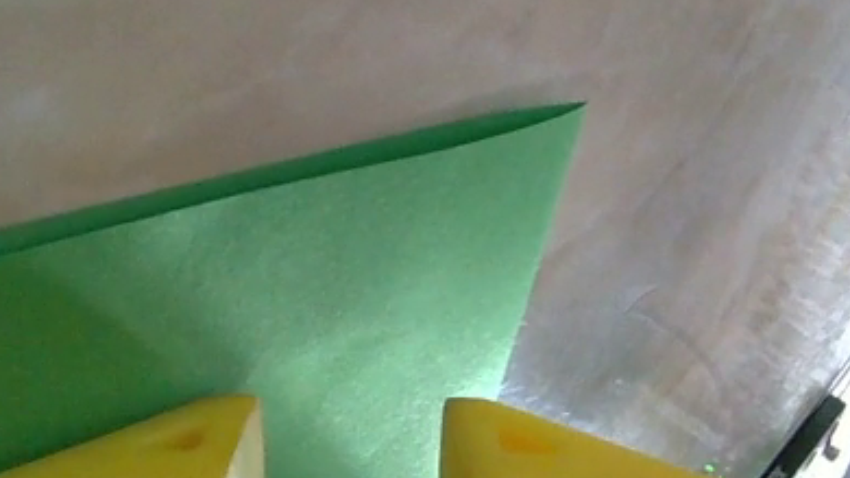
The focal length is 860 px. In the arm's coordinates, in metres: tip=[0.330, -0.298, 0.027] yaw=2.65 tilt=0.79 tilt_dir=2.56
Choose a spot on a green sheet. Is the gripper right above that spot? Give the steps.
Green sheet: at (347, 282)
Spot straight below the gripper: (289, 387)
Gap right in the image: about 0.009 m
Gap up in the image: about 0.011 m
Image right, in the arm's axes = (cos(yaw), sin(yaw)) = (cos(2.65), sin(2.65)) = (-0.882, 0.472)
Image up, in the arm's axes = (-sin(yaw), cos(yaw)) = (-0.472, -0.882)
Move = gap right * image right + gap up * image up = 0.009 * (-0.882, 0.472) + 0.011 * (-0.472, -0.882) = (-0.013, -0.005) m
Goal = tip + move = (0.330, -0.298) + (-0.013, -0.005) = (0.317, -0.303) m
Distance to move = sqrt((-0.013)^2 + (-0.005)^2) = 0.014 m
Lined up (within 0.02 m)? 0.014 < 0.02, so yes
